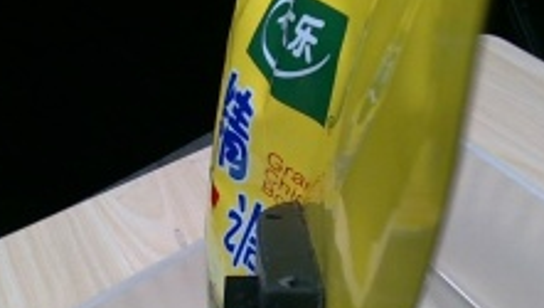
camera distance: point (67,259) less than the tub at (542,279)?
no

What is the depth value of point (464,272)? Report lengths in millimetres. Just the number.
313

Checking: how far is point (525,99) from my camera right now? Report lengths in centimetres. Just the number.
44.6

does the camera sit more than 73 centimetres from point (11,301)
no

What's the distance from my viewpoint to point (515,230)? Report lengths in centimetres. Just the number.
27.0

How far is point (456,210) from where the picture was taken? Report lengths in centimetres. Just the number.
29.8

